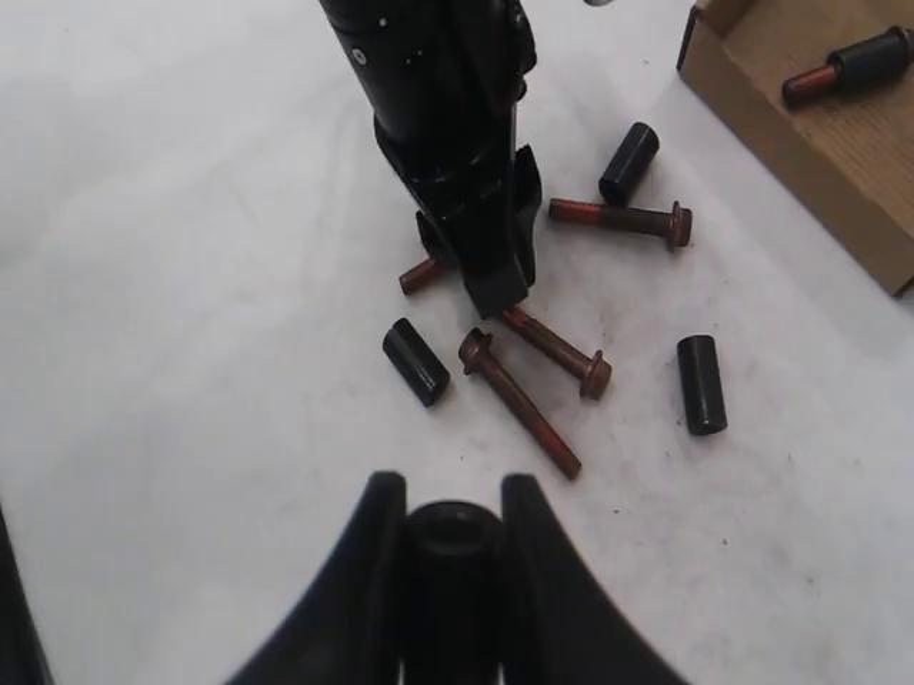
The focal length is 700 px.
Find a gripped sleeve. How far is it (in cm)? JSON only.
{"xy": [450, 572], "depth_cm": 9.4}
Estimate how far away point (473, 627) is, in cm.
9.7
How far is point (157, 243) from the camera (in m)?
0.353
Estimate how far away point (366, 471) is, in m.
0.304
